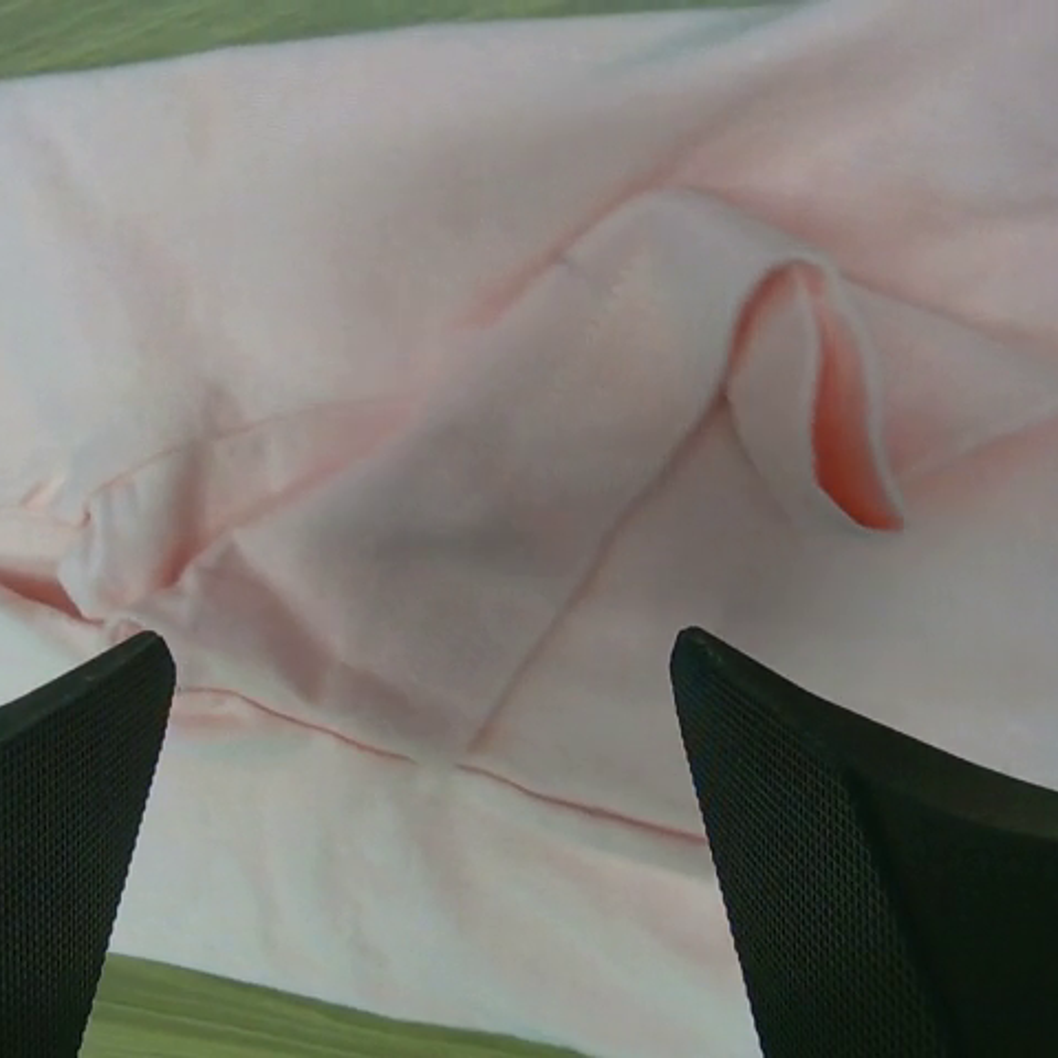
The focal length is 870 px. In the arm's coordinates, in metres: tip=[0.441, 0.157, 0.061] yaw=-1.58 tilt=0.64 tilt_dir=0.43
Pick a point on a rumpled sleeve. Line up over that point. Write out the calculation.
Rumpled sleeve: at (801, 378)
Going straight down, the gripper lands at: (481, 570)
Offset right in the picture ≈ 0.060 m
Offset up in the picture ≈ 0.043 m
Picture right, in the arm's axes = (cos(yaw), sin(yaw)) = (cos(-1.58), sin(-1.58)) = (-0.009, -1.000)
Picture up, in the arm's axes = (-sin(yaw), cos(yaw)) = (1.000, -0.009)
Move = offset right × picture right + offset up × picture up = 0.060 × (-0.009, -1.000) + 0.043 × (1.000, -0.009) = (0.042, -0.060) m
New position = tip + move = (0.441, 0.157) + (0.042, -0.060) = (0.483, 0.097) m
Length of the move = √(0.042² + (-0.060)²) = 0.073 m
Lined up before moving (within 0.02 m)? 0.073 ≥ 0.02, so no
